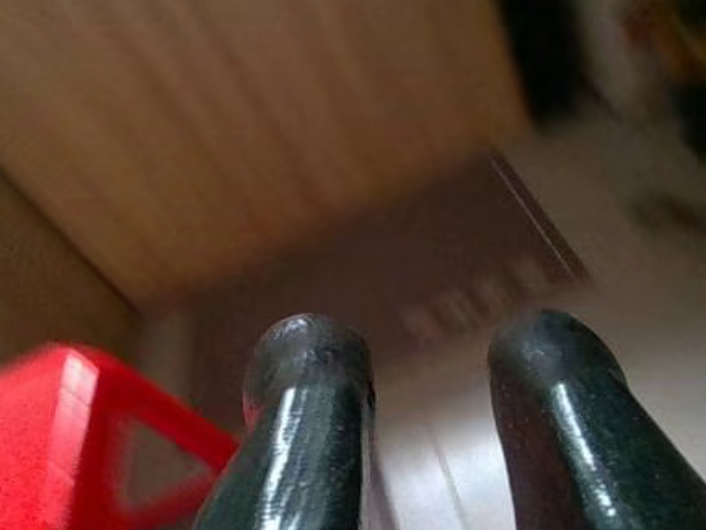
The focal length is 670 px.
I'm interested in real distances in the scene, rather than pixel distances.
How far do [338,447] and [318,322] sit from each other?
0.119 feet

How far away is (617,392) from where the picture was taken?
0.072m

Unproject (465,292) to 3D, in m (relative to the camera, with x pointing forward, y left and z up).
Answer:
(1.133, -0.196, -0.049)

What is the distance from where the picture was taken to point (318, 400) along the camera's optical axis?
0.071 meters

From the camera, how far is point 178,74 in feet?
3.828

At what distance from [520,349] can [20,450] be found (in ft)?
1.960

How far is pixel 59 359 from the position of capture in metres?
0.633

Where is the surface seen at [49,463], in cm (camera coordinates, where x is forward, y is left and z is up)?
(54.2, 24.9, -16.4)

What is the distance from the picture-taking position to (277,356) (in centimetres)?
8.5

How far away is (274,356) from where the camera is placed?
87 mm

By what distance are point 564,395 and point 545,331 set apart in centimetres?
1.9

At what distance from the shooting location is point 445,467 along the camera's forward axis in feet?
2.941

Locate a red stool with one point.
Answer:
(0, 525)

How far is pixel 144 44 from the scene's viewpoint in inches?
44.35

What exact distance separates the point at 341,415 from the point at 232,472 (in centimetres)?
1.3
